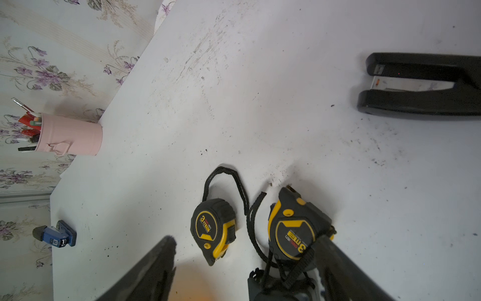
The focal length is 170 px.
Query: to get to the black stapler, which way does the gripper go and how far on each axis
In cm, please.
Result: Roughly 15.2 centimetres right, 6.6 centimetres up and 7.3 centimetres forward.
